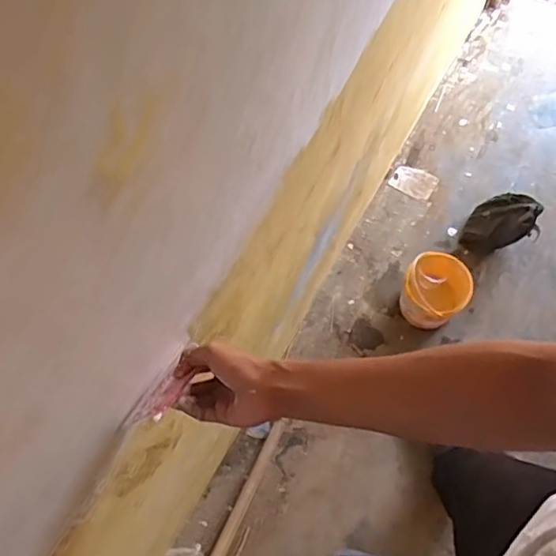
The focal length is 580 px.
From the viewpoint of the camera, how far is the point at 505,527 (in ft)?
2.734

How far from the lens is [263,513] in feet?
4.421

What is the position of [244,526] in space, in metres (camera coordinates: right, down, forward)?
(-0.076, 0.566, 1.326)

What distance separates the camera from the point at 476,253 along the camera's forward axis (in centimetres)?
153.5

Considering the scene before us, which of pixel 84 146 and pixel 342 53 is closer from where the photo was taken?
pixel 84 146

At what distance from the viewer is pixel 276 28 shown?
0.551 metres

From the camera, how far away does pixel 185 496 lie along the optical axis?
4.377ft

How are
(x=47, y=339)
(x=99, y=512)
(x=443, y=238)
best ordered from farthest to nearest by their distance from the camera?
(x=443, y=238), (x=99, y=512), (x=47, y=339)

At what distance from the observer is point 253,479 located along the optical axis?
54.06 inches

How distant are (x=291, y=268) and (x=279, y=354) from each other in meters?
0.435

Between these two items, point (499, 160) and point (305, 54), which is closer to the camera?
point (305, 54)

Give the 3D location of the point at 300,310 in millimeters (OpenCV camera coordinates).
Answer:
(57, 83, 1473)

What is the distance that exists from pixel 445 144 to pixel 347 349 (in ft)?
2.155

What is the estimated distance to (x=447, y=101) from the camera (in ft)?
5.513

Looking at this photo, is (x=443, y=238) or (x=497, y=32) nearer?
(x=443, y=238)

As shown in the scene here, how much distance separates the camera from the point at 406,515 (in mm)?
1366

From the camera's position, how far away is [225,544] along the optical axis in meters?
1.308

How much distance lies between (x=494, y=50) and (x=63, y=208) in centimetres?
171.6

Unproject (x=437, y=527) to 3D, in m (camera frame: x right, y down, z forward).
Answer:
(0.371, 0.578, 1.351)

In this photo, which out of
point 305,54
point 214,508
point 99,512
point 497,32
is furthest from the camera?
point 497,32

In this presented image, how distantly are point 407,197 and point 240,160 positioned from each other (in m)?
1.101

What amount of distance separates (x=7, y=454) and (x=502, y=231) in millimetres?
1293

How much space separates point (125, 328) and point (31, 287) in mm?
157
